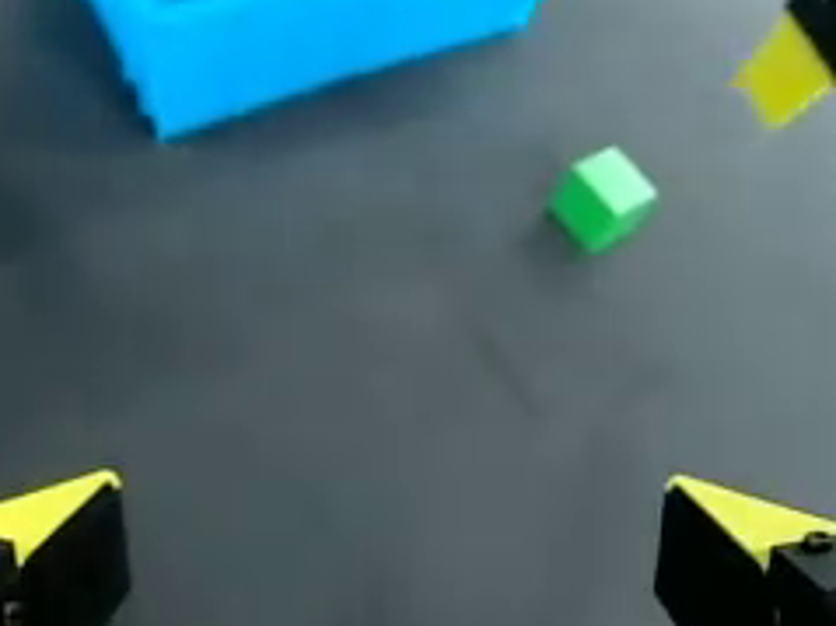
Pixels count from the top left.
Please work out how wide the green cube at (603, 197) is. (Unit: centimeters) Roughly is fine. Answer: approx. 4 centimeters
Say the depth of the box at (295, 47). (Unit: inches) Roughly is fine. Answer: approx. 12 inches
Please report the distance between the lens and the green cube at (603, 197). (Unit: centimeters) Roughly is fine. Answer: approx. 30 centimeters
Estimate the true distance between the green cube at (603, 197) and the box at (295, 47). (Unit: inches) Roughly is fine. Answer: approx. 6 inches
